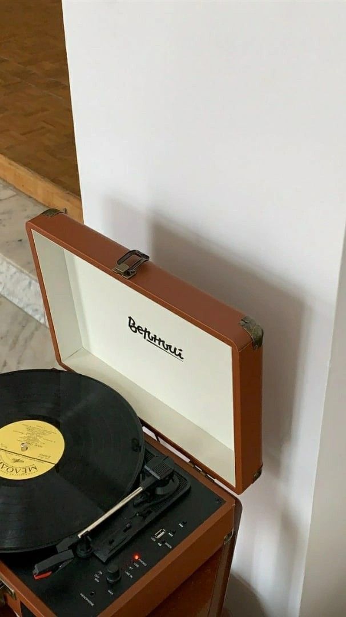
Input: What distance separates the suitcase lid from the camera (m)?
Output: 1.24
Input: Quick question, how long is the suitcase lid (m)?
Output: 0.39
